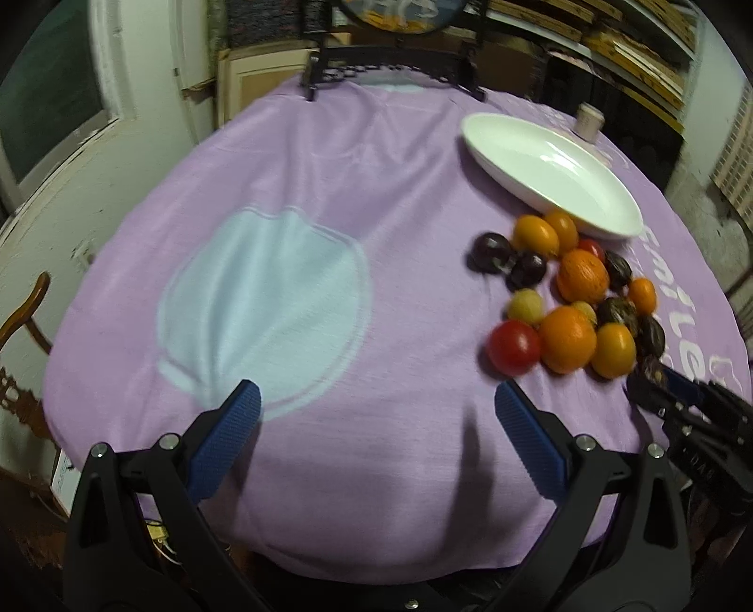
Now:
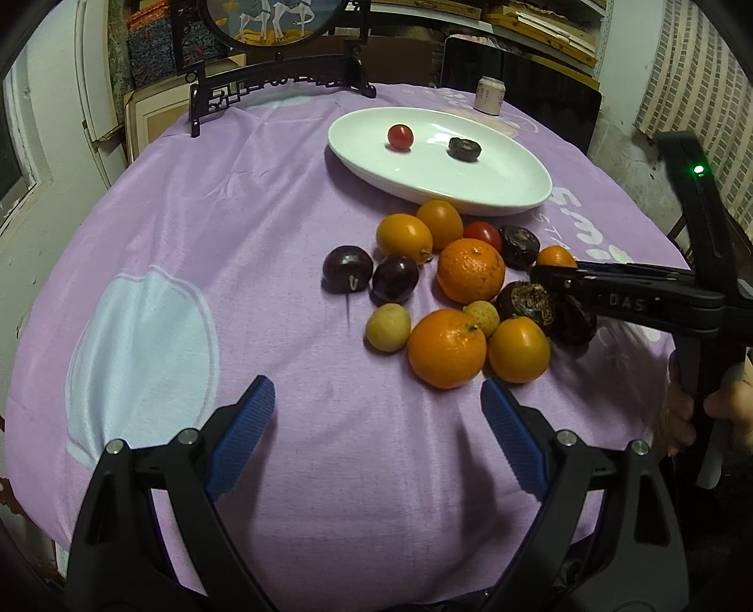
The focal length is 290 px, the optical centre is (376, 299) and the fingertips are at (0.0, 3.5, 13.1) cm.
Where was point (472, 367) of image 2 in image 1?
[586, 357]
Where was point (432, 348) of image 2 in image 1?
[562, 334]
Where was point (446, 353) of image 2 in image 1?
[572, 340]
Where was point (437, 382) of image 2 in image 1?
[555, 365]
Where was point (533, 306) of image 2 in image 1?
[626, 318]
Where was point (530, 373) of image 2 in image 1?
[619, 371]
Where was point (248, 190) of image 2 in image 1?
[384, 162]
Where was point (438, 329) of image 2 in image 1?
[570, 319]
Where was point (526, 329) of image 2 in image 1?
[623, 334]
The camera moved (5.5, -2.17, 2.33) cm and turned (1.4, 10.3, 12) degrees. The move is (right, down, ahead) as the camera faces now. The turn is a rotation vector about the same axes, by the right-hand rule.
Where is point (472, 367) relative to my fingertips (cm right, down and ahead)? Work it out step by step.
Same point in image 1: (586, 357)
Lens distortion: too large to triangulate
Estimated depth ≈ 12.9 cm
Right of the camera ≈ 4.6 cm
Down from the camera ≈ 3.2 cm
Offset = (right, down, depth) - fingertips = (4.6, 3.2, 12.9) - (0.0, 3.5, 13.1) = (4.6, -0.3, -0.2) cm
Between the fingers? maybe
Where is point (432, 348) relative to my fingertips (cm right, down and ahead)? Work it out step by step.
Same point in image 1: (562, 334)
Lens distortion: too large to triangulate
Estimated depth ≈ 12.9 cm
Right of the camera = (x - centre x) * depth / focal length = (432 - 376) * 12.9 / 290 = 2.5 cm
Down from the camera = (y - centre y) * depth / focal length = (348 - 299) * 12.9 / 290 = 2.2 cm
Offset = (right, down, depth) - fingertips = (2.5, 2.2, 12.9) - (0.0, 3.5, 13.1) = (2.5, -1.3, -0.2) cm
Between the fingers? maybe
